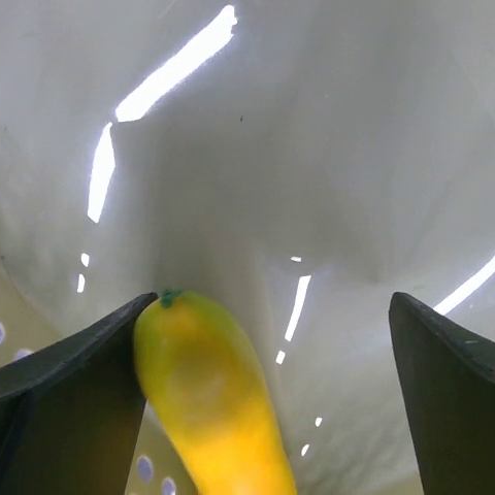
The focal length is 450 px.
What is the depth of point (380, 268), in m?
0.16
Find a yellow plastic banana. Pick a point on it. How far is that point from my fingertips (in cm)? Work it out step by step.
Where the fingertips would meet: pixel (274, 304), depth ≈ 14.9 cm
Yellow plastic banana: pixel (195, 360), depth ≈ 12.0 cm
Ahead = object depth − fingertip depth = 12.0 − 14.9 = -2.9 cm
Right of the fingertips ≈ -2.1 cm
Down from the fingertips ≈ 1.1 cm
Distance = √(ahead² + right² + down²) = √((-2.9)² + (-2.1)² + 1.1²) = 3.7 cm
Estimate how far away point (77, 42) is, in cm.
12.0
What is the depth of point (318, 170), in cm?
13.9
